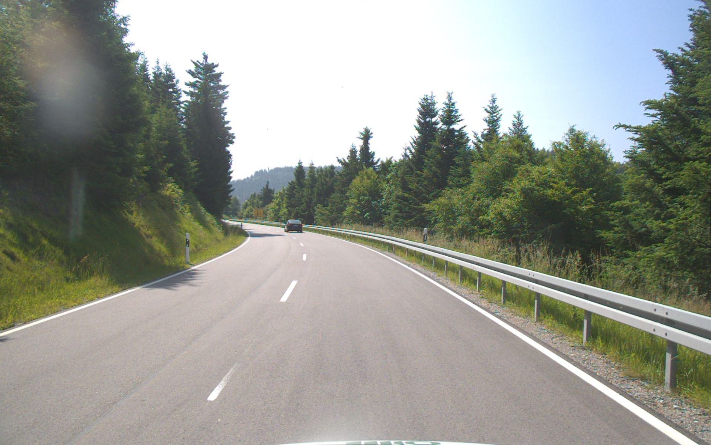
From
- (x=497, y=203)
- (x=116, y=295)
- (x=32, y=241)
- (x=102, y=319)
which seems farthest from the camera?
(x=497, y=203)

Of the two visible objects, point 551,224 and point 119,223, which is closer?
point 119,223

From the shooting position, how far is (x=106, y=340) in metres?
7.76

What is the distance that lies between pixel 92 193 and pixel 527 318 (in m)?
19.0

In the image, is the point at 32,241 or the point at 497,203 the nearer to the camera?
the point at 32,241

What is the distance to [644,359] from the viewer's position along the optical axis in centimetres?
651

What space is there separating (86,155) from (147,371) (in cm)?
1684

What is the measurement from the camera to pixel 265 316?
9.46 meters

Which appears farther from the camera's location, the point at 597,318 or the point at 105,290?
the point at 105,290

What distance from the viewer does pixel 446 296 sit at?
495 inches

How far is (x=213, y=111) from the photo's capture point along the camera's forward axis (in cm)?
6245

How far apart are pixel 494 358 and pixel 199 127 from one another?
5725 cm

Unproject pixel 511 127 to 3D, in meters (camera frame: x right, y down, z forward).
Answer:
(11.01, -6.41, 43.91)

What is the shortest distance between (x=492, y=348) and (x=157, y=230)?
22987 mm

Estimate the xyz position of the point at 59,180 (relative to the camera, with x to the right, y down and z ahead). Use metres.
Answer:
(-10.49, -1.28, 20.77)

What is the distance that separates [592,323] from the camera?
7.80 m

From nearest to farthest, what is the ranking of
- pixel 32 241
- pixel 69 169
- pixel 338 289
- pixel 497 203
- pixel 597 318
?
pixel 597 318
pixel 338 289
pixel 32 241
pixel 69 169
pixel 497 203

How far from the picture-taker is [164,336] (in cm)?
810

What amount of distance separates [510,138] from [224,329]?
34.8 metres

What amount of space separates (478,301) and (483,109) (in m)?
41.1

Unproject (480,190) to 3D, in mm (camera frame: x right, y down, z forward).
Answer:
(7264, -1674, 36525)

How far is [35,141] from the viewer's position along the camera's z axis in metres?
20.8

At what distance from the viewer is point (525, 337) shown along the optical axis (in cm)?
805
